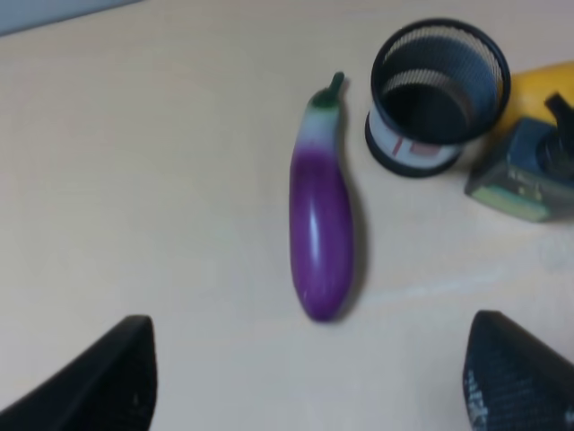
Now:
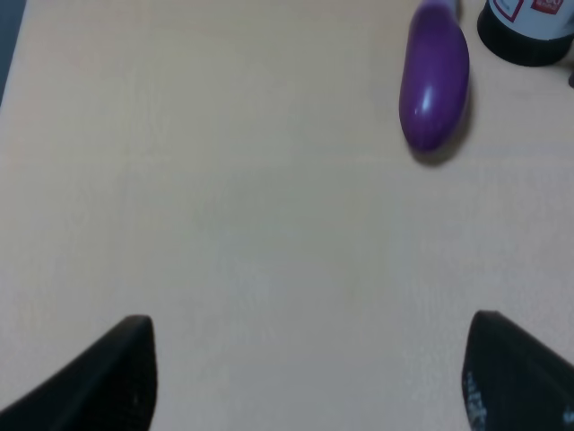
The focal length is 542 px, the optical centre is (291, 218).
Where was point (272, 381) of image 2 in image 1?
out of view
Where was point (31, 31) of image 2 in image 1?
out of view
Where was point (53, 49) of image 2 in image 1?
out of view
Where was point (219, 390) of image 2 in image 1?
out of view
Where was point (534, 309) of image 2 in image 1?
out of view
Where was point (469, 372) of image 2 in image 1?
on the gripper
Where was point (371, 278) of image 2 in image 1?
out of view
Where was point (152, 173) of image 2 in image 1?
out of view
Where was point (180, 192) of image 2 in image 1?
out of view
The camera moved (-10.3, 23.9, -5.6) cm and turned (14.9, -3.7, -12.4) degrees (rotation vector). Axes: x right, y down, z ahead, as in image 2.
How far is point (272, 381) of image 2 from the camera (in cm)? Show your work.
In image 1: out of view, so can't triangulate
Depth ≈ 32.8 cm
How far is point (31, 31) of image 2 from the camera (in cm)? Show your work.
In image 1: out of view, so can't triangulate
Depth ≈ 45.6 cm
